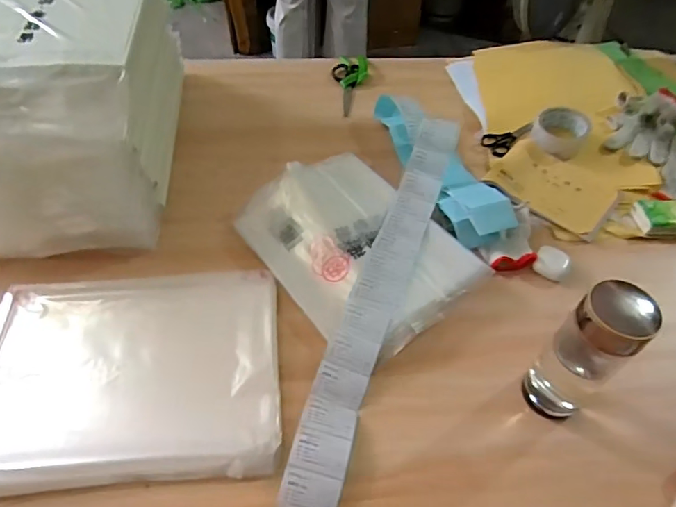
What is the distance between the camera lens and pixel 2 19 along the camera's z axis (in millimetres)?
592

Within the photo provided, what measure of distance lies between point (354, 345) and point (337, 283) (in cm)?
9.1

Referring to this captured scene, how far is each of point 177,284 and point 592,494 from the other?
1.810ft

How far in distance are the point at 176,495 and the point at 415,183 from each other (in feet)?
1.663

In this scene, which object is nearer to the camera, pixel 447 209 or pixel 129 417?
pixel 129 417

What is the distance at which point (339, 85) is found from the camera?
94.9 cm

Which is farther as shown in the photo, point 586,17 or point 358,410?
point 586,17

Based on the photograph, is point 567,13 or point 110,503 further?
point 567,13

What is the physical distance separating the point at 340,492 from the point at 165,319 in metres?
0.299

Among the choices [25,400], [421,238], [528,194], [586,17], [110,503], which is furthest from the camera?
[586,17]

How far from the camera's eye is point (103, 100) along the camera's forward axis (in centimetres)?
54.6

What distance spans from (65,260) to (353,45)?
1.740m

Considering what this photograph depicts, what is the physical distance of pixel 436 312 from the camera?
613mm

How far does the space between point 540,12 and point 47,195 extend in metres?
1.105

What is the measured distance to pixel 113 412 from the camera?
536 millimetres

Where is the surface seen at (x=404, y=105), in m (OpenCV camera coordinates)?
(0.117, -0.259, 0.846)

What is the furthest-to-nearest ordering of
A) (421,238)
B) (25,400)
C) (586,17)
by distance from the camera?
(586,17), (421,238), (25,400)

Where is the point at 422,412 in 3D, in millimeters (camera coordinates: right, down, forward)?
(98, 186, 563)

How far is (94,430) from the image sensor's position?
1.722ft

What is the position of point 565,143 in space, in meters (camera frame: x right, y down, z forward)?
(0.380, -0.183, 0.804)

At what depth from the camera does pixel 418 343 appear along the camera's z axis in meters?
0.597

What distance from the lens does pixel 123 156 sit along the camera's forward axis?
582mm

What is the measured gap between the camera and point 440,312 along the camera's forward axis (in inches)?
24.15
